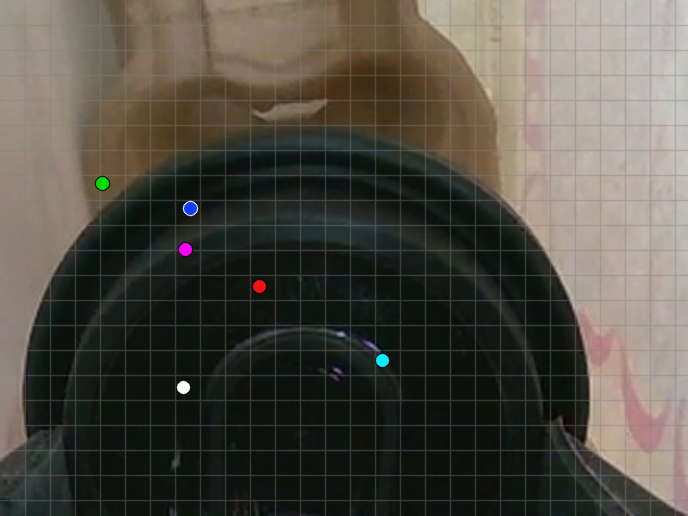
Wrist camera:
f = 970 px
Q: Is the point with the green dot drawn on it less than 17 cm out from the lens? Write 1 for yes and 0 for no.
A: 0
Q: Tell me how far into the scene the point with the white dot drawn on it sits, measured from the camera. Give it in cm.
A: 14.0
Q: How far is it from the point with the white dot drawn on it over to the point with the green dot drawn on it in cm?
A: 15.1
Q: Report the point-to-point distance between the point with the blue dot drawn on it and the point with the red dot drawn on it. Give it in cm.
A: 1.6
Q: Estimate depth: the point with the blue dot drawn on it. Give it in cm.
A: 14.1
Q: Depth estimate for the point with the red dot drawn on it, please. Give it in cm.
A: 13.7
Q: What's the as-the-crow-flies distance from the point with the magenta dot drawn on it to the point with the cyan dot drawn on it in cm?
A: 3.2
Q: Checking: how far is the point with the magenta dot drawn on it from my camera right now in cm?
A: 13.3
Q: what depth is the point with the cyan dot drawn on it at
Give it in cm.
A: 13.8
